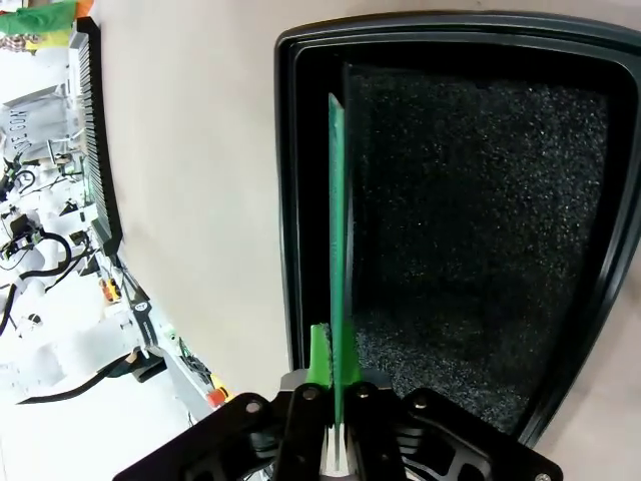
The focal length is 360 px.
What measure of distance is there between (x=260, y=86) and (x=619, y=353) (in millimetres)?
220

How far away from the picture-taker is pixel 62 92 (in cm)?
196.4

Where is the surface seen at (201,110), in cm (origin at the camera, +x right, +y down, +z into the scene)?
(-9.5, -10.9, 26.0)

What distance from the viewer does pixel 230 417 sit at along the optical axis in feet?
0.315

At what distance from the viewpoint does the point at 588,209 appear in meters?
0.086

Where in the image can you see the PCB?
(337, 241)

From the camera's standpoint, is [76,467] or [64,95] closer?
[64,95]

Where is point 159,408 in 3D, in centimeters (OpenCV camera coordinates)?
(-156.0, 153.3, 298.3)

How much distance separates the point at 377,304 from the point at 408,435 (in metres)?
0.078

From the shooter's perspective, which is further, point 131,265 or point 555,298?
point 131,265

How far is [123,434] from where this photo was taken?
264.6cm

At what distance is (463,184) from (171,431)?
135.42 inches

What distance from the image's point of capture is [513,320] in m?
0.116

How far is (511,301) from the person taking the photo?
115mm

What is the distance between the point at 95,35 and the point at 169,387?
3.468 metres

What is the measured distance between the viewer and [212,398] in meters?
0.733

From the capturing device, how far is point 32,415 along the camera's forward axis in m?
2.534

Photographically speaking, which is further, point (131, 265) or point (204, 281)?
point (131, 265)
